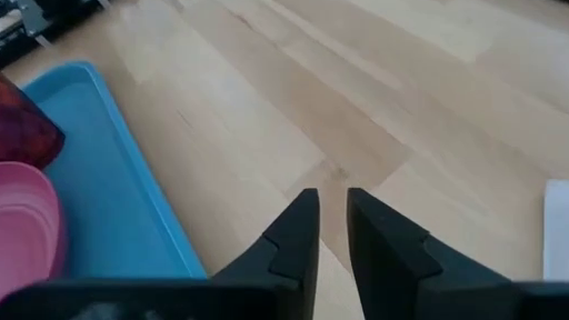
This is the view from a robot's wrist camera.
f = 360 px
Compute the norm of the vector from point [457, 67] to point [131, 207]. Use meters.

0.288 m

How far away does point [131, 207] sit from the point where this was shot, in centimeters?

30.5 cm

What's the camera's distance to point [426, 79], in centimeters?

27.6 cm

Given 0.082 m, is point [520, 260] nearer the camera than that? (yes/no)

no

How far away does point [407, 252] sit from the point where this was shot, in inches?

2.7 in

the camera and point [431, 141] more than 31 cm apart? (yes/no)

no

